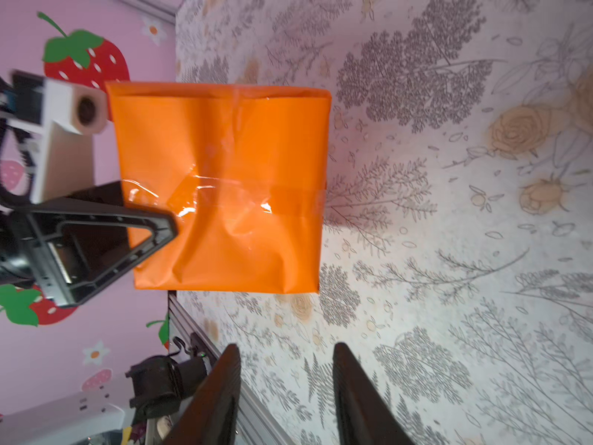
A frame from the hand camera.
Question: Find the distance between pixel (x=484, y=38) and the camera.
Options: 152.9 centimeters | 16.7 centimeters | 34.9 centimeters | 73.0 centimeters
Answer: 16.7 centimeters

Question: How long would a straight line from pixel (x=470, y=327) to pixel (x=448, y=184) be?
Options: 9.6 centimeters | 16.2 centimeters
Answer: 9.6 centimeters

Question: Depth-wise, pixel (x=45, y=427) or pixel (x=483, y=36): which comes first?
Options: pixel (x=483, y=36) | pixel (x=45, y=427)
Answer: pixel (x=483, y=36)

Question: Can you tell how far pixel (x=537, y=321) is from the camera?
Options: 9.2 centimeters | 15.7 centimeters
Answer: 15.7 centimeters

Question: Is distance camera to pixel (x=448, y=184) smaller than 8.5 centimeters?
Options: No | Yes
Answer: No

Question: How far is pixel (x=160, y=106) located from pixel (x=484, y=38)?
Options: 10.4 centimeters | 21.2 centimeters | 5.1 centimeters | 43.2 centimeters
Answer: 21.2 centimeters

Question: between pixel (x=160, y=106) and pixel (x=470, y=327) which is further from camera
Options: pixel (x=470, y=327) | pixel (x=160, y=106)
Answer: pixel (x=470, y=327)

